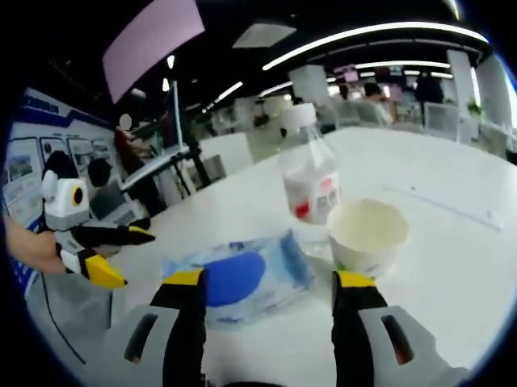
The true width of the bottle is 5.3 cm.
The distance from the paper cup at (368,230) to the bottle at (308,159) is 8.2 cm.
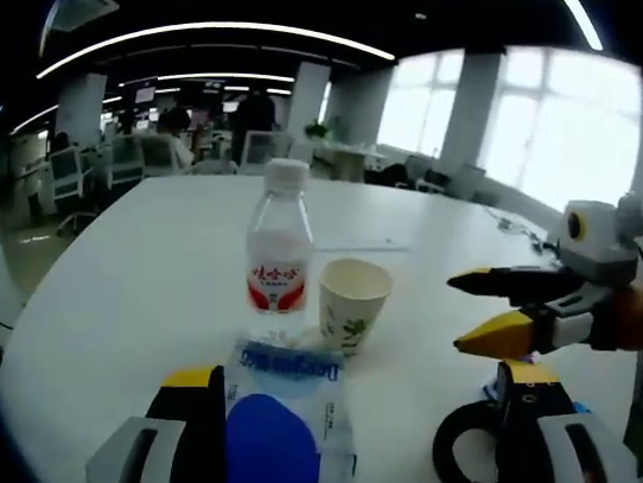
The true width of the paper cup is 5.4 cm.
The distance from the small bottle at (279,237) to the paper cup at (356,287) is 10.8 cm.
